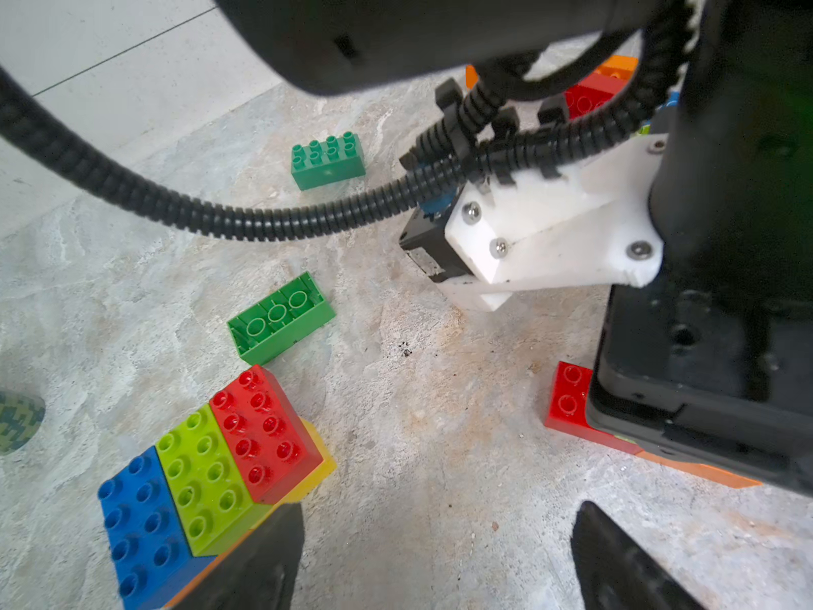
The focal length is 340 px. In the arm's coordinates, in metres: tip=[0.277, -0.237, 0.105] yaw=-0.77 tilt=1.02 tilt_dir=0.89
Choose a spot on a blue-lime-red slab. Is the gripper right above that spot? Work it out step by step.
Blue-lime-red slab: pixel (201, 476)
Spot straight below the gripper: (463, 525)
Error right in the image ≈ -0.126 m
Error up in the image ≈ 0.019 m
Image right, in the arm's axes = (cos(yaw), sin(yaw)) = (cos(-0.77), sin(-0.77)) = (0.718, -0.696)
Image up, in the arm's axes = (-sin(yaw), cos(yaw)) = (0.696, 0.718)
Move = error right * image right + error up * image up = -0.126 * (0.718, -0.696) + 0.019 * (0.696, 0.718) = (-0.077, 0.101) m
Goal = tip + move = (0.277, -0.237) + (-0.077, 0.101) = (0.200, -0.136) m
Length of the move = sqrt((-0.077)^2 + 0.101^2) = 0.127 m
Lined up (within 0.02 m)? 0.127 >= 0.02, so no
